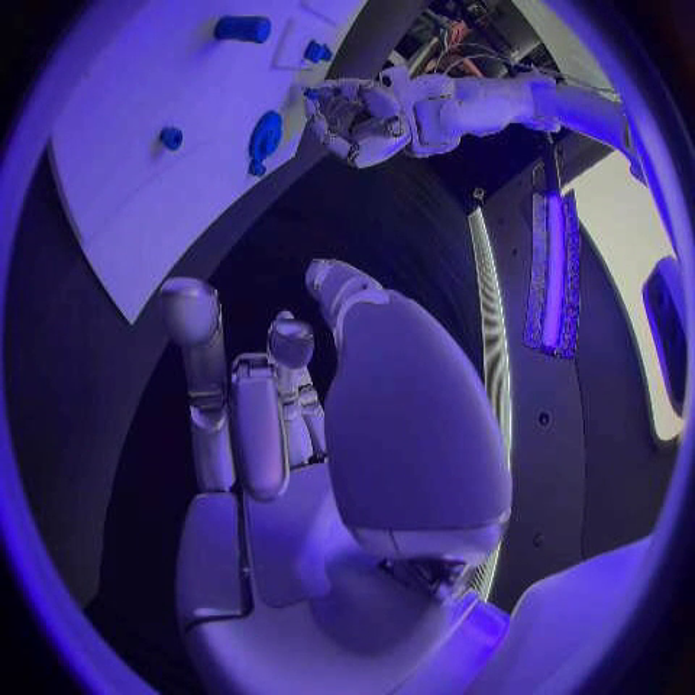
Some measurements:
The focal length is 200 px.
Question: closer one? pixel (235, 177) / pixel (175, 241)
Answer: Pixel (175, 241) is the nearer one.

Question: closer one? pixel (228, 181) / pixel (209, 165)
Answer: Pixel (209, 165) is the nearer one.

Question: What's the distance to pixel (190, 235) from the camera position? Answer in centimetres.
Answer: Looks like 18 cm.

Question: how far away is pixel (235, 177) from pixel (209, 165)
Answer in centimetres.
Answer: Close to 7 cm.

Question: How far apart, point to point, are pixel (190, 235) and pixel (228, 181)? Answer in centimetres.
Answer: It's about 8 cm.

